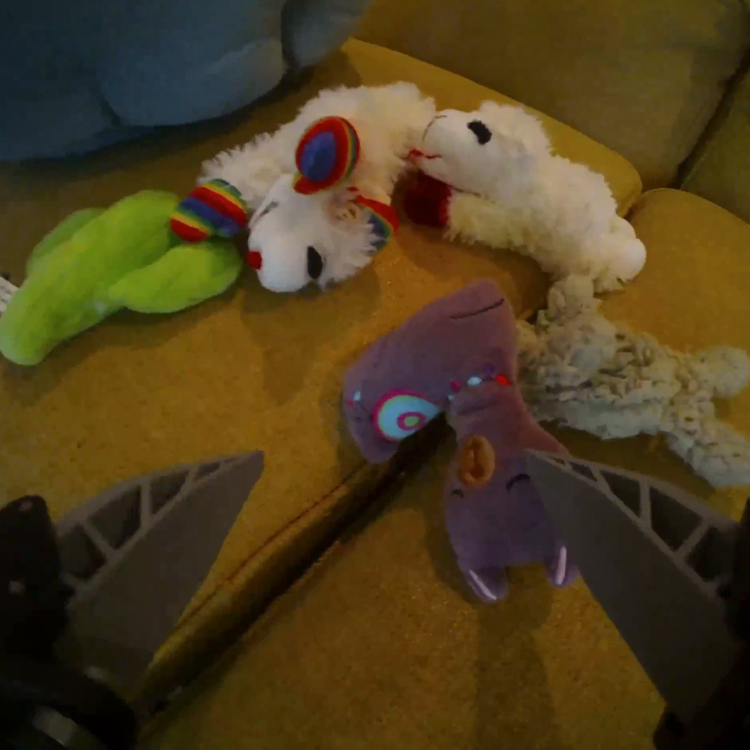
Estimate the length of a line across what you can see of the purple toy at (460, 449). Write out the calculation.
True span ≈ 9.4 cm
Edge pixels: (410, 317), (507, 569)
Apparent span = sqrt((507 - 410)^2 + (569 - 317)^2) = 270 px
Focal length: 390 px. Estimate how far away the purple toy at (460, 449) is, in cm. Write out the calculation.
Distance = focal length * true span / apparent span = 390 * 9.4 / 270 = 13.6 cm
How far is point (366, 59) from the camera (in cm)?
38.0
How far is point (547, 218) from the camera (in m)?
0.217
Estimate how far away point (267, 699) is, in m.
0.110
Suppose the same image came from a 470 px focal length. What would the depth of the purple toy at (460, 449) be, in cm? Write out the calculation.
Distance = focal length * true span / apparent span = 470 * 9.4 / 270 = 16.4 cm
